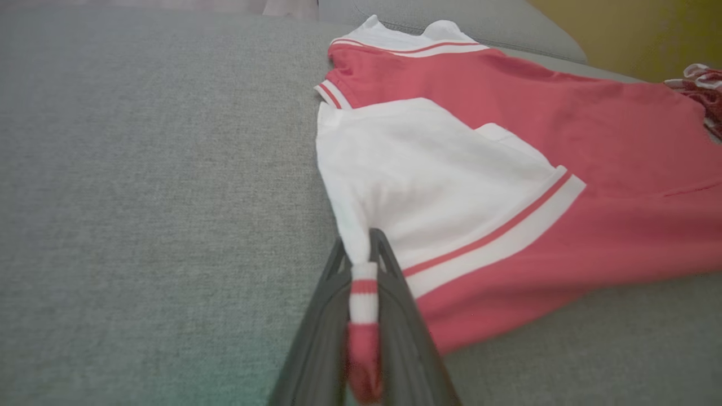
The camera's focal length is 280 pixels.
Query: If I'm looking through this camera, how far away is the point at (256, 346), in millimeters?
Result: Close to 97 millimeters.
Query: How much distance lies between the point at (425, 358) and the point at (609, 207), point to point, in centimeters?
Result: Roughly 15.3 centimeters.
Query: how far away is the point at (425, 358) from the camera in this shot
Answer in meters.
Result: 0.060 meters from the camera.
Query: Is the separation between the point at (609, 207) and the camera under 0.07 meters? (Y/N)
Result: N
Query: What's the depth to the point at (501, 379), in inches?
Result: That's 4.2 inches.
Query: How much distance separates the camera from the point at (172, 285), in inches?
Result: Depth: 4.1 inches.
